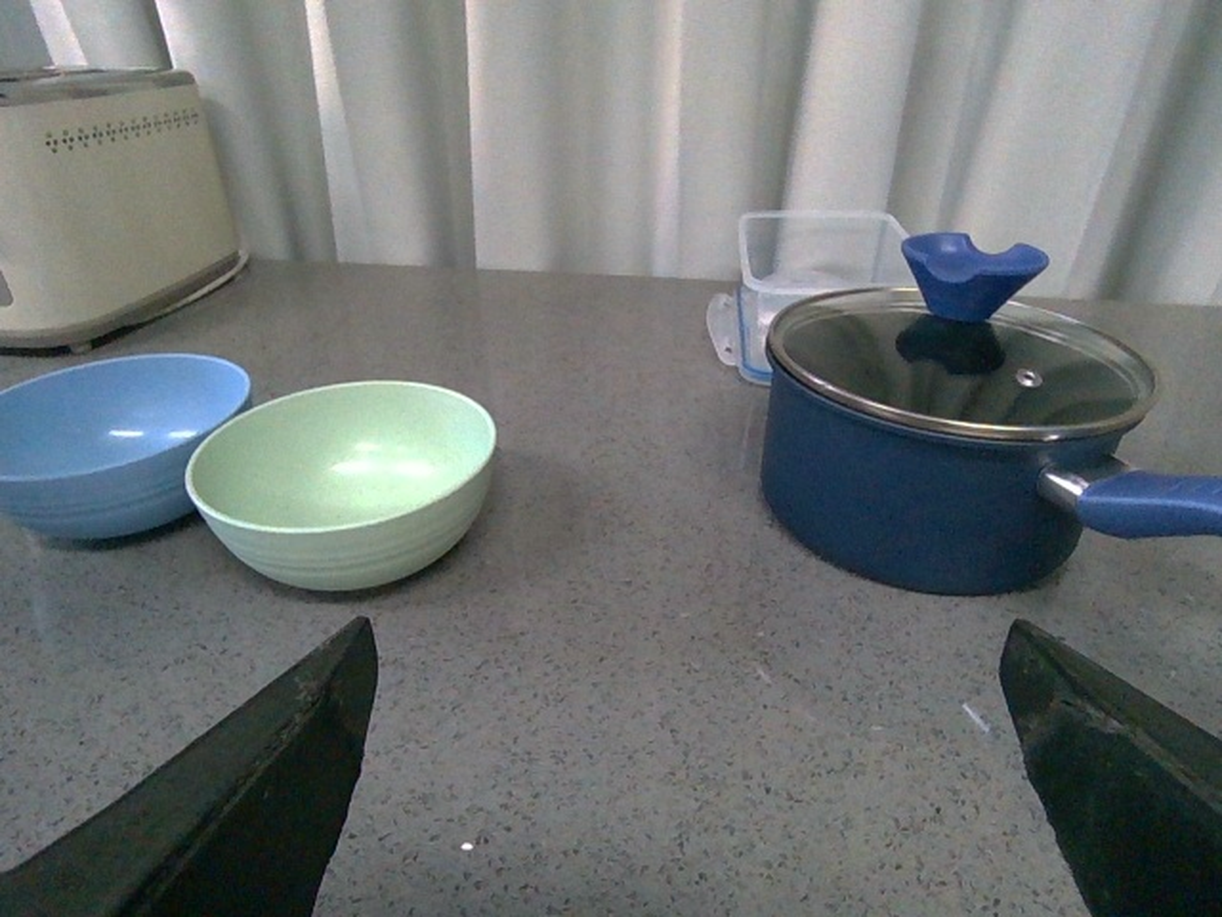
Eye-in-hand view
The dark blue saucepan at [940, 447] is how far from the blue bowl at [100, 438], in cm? 44.3 cm
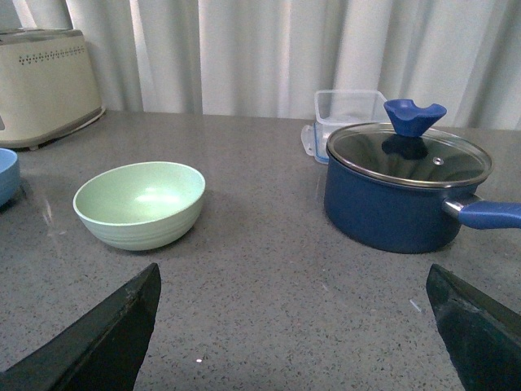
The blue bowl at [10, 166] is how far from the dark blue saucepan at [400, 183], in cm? 45.8 cm
